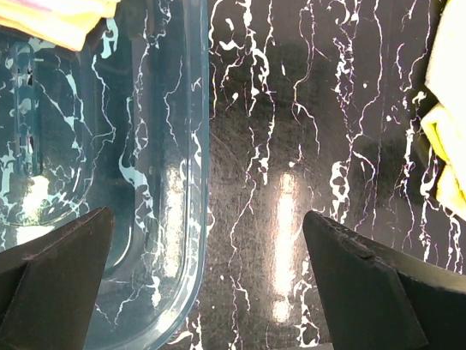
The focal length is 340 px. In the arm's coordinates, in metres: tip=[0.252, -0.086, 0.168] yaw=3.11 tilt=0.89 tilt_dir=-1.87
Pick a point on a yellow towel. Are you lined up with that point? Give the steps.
Yellow towel: at (454, 126)
Going straight down, the gripper lands at: (154, 191)
Error right in the picture ≈ 0.331 m
Error up in the picture ≈ 0.072 m
Picture right, in the arm's axes = (cos(yaw), sin(yaw)) = (cos(3.11), sin(3.11)) = (-1.000, 0.032)
Picture up, in the arm's axes = (-sin(yaw), cos(yaw)) = (-0.032, -1.000)
Move = error right × picture right + error up × picture up = 0.331 × (-1.000, 0.032) + 0.072 × (-0.032, -1.000) = (-0.333, -0.061) m
Goal = tip + move = (0.252, -0.086) + (-0.333, -0.061) = (-0.081, -0.147) m
Distance to move = √((-0.333)² + (-0.061)²) = 0.339 m
Lined up (within 0.02 m)? 0.339 ≥ 0.02, so no
